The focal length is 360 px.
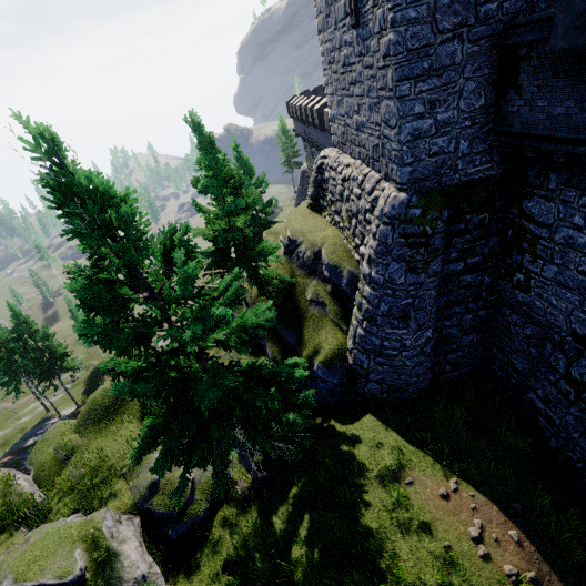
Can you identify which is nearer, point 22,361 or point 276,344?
point 276,344

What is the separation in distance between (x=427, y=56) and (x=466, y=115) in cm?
213

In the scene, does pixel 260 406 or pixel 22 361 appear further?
pixel 22 361

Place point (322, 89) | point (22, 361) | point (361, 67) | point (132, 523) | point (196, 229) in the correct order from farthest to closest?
point (322, 89)
point (22, 361)
point (196, 229)
point (361, 67)
point (132, 523)

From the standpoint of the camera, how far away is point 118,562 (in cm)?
981

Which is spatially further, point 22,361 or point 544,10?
point 22,361

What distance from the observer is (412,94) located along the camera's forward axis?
1084cm

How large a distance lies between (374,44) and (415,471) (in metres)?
13.5

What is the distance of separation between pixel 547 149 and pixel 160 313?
1116 centimetres

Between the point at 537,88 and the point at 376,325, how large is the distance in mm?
8033

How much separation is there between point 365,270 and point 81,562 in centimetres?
1307

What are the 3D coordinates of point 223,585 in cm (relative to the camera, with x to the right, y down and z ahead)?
(-211, 889, 1012)

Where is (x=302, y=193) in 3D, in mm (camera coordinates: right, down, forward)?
(1214, -13681, 50677)

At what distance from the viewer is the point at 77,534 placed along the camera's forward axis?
409 inches

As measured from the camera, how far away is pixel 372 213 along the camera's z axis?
548 inches

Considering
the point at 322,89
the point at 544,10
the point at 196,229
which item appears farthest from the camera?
the point at 322,89

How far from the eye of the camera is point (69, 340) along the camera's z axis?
6584 centimetres

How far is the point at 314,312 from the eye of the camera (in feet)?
56.5

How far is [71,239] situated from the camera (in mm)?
6511

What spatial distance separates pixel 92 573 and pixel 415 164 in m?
15.8

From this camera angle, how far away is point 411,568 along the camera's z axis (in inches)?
359

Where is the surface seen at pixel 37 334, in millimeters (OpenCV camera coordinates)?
(-25449, 4176, 33845)

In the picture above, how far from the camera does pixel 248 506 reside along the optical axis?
39.8 feet
